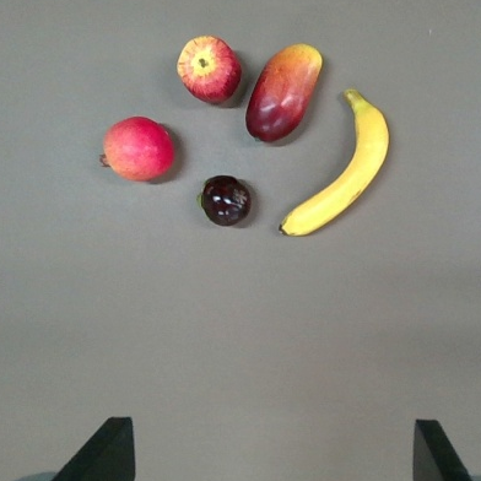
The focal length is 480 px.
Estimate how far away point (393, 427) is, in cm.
62.8
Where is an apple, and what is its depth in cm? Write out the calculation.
Location: (209, 70)
Edges: (188, 90), (231, 47)
Size in pixels = sqrt((231 - 188)^2 + (90 - 47)^2) = 61 px
True size ≈ 6.7 cm
Depth = focal length * true size / size in pixels = 480 * 6.7 / 61 = 52.7 cm
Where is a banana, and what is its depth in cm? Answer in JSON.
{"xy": [347, 171], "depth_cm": 56.0}
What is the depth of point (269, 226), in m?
0.608
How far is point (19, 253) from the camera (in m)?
0.635
